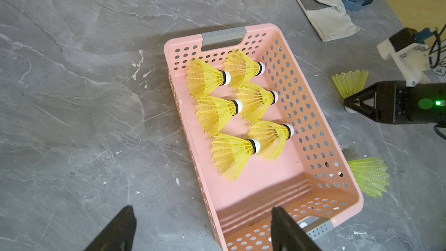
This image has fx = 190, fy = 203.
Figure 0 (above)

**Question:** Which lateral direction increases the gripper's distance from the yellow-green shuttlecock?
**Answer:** left

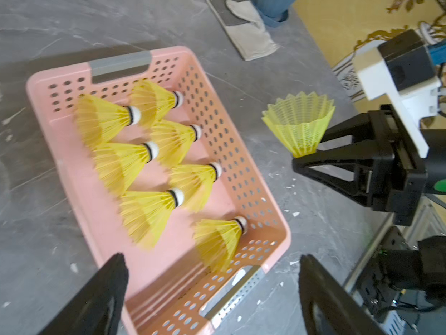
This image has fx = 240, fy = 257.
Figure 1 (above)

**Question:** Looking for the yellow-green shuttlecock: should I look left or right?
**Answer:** left

